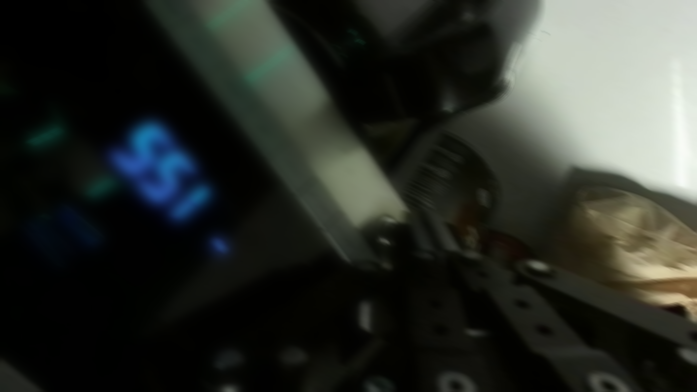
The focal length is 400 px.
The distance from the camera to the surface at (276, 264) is 13cm.
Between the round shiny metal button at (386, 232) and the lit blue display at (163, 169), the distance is 9cm.
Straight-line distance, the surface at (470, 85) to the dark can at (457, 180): 22cm.
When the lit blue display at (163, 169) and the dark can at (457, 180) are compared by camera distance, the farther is the dark can.
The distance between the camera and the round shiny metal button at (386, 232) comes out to 17cm.
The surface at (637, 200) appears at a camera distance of 35cm.
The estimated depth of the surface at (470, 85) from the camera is 18cm.
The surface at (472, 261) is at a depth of 13cm.
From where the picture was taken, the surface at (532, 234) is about 46cm away.
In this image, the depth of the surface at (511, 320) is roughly 9cm.
